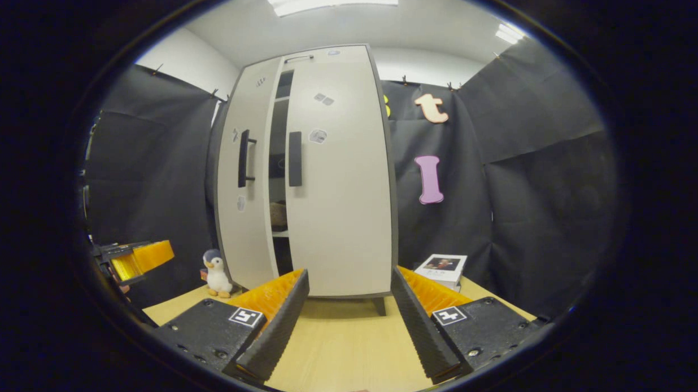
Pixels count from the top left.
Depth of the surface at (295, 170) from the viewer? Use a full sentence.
The photo places the surface at (295, 170) at a depth of 39.9 centimeters.
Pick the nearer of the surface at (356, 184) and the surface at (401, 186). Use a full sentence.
For the surface at (356, 184) versus the surface at (401, 186), closer to the camera is the surface at (356, 184).
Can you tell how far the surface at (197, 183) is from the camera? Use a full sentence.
In camera coordinates, the surface at (197, 183) has a depth of 66.0 centimeters.
